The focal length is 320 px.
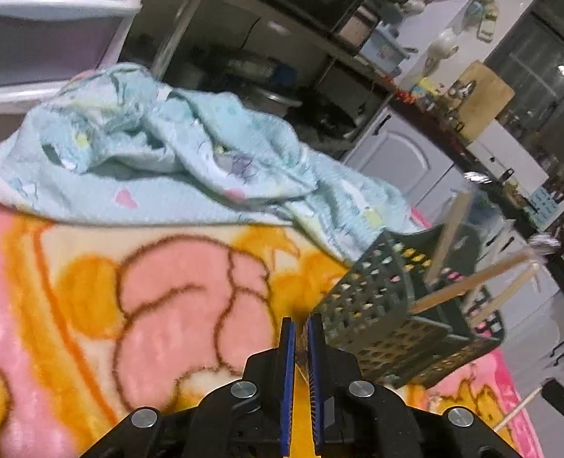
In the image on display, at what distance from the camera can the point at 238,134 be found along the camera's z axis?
408 mm

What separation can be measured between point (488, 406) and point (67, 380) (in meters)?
0.513

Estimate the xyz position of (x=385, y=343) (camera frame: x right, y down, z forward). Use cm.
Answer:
(7.6, 8.3, 21.3)

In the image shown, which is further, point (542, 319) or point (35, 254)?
point (542, 319)

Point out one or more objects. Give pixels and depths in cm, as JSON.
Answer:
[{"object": "dark green slotted caddy", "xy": [374, 316], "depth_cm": 21.4}, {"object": "crumpled light-blue cloth", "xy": [174, 167], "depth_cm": 32.1}]

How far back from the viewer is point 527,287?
1.154m

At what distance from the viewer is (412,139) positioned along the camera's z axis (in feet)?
4.434

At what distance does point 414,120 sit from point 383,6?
0.625 m

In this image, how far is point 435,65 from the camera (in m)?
1.629

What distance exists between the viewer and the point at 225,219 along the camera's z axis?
326 mm

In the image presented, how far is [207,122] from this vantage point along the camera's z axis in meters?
0.387

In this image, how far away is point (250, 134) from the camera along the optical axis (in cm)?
41.7

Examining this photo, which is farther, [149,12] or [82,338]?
[149,12]

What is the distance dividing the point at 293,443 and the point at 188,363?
9.6 centimetres

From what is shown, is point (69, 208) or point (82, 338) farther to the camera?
point (69, 208)

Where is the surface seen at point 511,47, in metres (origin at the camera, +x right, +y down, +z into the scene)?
(1.501, -1.269, 1.441)

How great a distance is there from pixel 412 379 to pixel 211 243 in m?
0.241

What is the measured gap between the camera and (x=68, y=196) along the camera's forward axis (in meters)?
0.226
